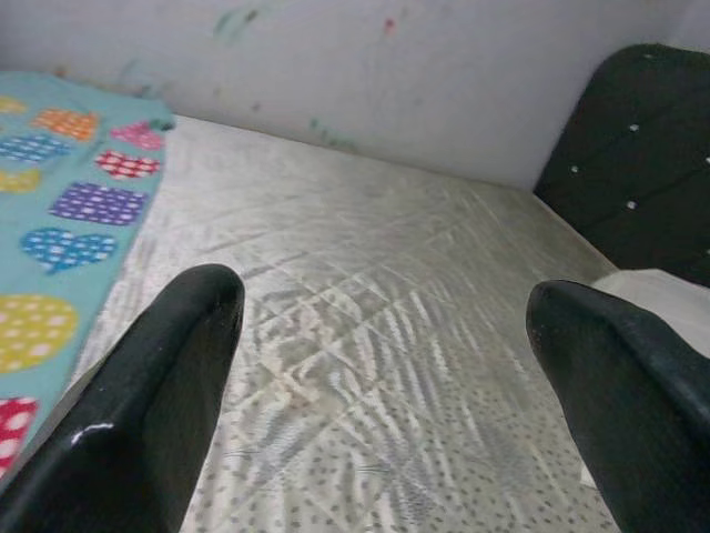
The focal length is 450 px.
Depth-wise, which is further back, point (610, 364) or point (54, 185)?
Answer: point (54, 185)
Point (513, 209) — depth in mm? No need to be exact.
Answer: 1410mm
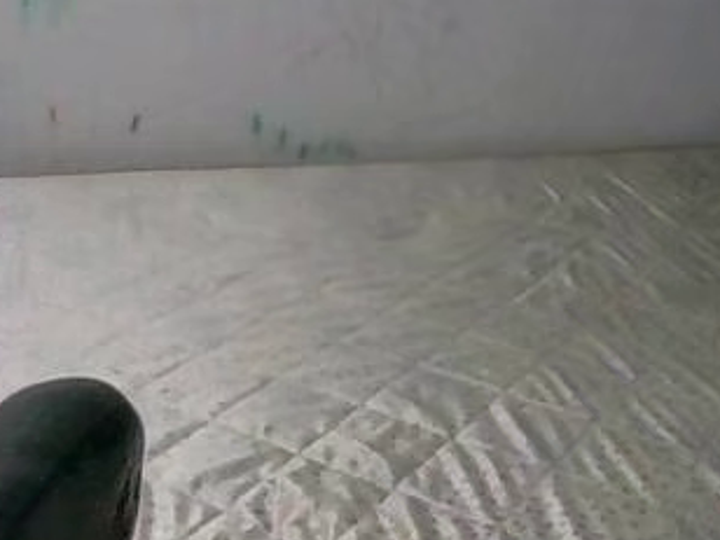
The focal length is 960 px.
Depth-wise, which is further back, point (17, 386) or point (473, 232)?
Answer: point (473, 232)
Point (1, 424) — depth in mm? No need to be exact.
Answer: 86mm
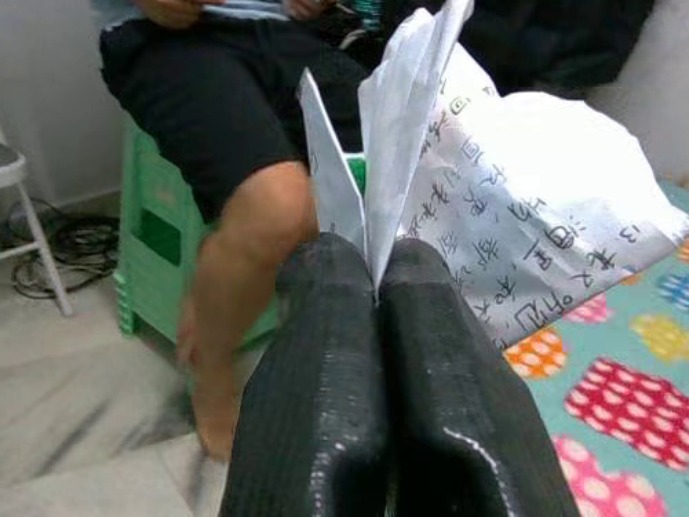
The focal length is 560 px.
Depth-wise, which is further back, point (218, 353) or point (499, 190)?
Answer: point (218, 353)
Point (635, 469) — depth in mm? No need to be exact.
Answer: 562mm
